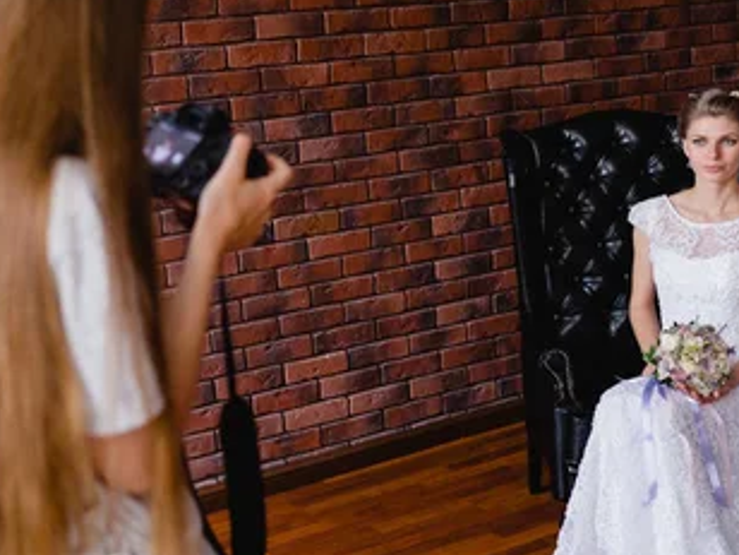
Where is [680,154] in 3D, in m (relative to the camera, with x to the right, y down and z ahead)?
(0.96, -0.38, 4.10)

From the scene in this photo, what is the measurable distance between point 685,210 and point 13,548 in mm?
2739

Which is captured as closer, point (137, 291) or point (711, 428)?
point (137, 291)

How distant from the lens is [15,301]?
109cm

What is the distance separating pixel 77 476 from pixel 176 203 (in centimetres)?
34

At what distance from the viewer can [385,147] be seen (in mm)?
4333

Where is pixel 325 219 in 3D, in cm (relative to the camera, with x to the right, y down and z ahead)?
(-14, -19, 425)

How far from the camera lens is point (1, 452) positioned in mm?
1117

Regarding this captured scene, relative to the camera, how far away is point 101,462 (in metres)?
1.18

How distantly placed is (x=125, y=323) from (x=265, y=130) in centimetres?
300

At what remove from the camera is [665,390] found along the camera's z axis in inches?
126

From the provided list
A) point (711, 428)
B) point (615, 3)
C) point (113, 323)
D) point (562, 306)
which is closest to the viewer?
point (113, 323)

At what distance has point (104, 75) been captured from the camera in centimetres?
111

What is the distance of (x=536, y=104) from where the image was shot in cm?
464

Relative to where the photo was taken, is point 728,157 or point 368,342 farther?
point 368,342

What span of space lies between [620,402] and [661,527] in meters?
0.32

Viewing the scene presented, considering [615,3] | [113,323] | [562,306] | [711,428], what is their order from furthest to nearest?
1. [615,3]
2. [562,306]
3. [711,428]
4. [113,323]

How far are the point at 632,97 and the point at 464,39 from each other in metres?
0.79

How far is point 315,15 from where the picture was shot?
4.10 meters

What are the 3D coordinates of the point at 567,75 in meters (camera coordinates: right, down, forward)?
(0.70, -0.71, 4.70)

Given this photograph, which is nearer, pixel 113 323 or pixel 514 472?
pixel 113 323

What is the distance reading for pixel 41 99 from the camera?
109 centimetres

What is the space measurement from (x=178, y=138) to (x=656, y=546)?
2.20 metres
